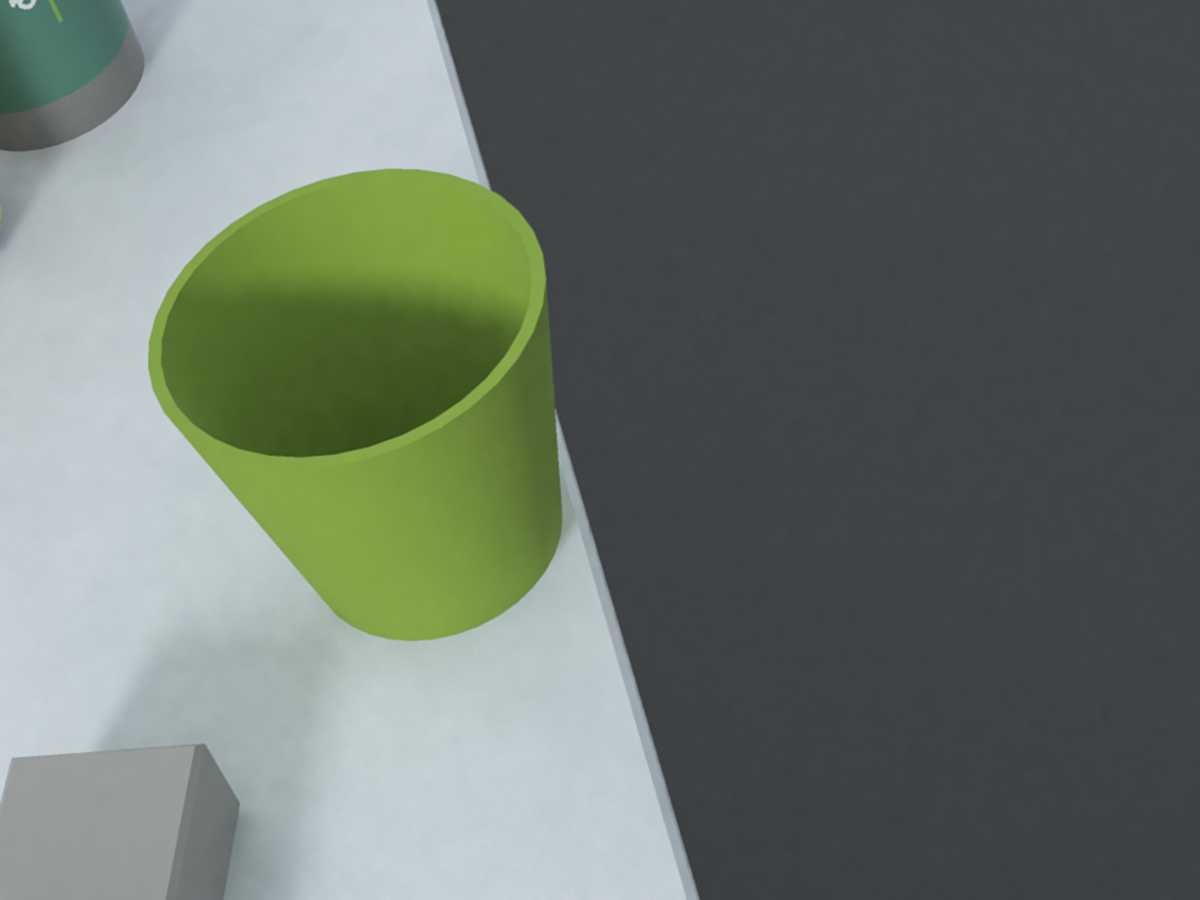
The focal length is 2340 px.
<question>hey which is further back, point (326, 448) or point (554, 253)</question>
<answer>point (554, 253)</answer>
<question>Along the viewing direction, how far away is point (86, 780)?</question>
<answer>50.3 cm</answer>
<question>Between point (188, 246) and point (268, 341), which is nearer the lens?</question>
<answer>point (268, 341)</answer>
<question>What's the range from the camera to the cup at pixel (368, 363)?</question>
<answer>56.4 cm</answer>
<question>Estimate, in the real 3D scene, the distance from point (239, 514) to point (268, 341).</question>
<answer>5.6 cm</answer>
